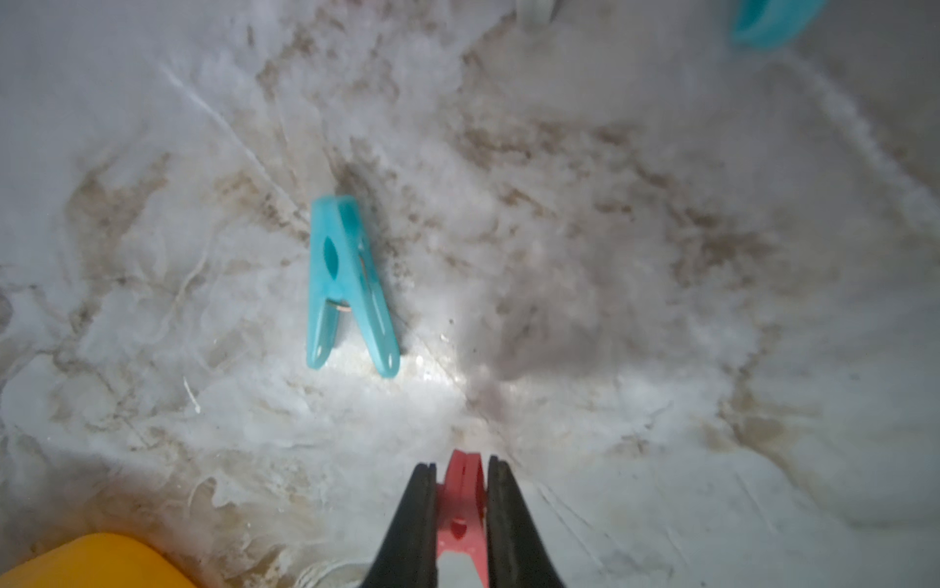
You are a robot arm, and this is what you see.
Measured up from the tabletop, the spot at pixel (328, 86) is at 0.0 cm.
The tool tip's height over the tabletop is 2.8 cm.
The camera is 9.5 cm above the tabletop.
